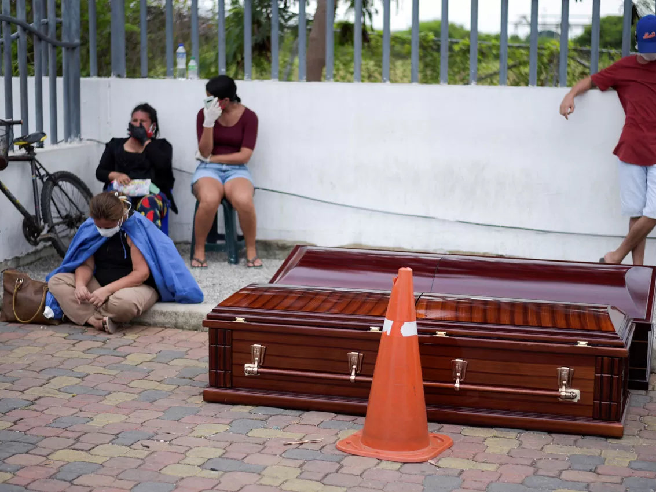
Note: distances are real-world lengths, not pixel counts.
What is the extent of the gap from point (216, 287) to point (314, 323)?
2619mm

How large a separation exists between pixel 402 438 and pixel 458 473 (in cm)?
32

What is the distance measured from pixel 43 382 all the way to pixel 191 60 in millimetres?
4068

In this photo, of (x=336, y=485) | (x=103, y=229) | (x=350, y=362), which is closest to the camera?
(x=336, y=485)

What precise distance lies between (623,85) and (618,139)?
0.50m

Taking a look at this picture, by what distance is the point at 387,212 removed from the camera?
8.11m

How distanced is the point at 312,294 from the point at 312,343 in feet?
1.46

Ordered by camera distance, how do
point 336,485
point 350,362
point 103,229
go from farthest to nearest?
point 103,229, point 350,362, point 336,485

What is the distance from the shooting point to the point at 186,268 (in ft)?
21.3

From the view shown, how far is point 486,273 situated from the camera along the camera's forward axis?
5405 millimetres

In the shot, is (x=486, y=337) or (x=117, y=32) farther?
(x=117, y=32)

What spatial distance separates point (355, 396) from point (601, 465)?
129 cm

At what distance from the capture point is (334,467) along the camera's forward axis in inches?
163

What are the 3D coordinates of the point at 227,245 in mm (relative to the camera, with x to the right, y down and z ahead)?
(-874, -7, 8034)

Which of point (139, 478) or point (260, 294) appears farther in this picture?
point (260, 294)

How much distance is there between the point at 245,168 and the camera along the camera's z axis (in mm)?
8047

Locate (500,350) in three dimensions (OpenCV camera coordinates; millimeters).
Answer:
(848, 514, 4527)

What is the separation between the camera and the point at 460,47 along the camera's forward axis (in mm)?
11174

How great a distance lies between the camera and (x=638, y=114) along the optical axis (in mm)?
6947

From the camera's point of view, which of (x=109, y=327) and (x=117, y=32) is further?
(x=117, y=32)

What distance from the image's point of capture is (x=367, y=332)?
4.66 metres

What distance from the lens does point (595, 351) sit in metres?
4.38

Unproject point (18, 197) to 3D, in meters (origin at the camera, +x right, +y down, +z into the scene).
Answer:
(-2.55, -0.40, 7.67)
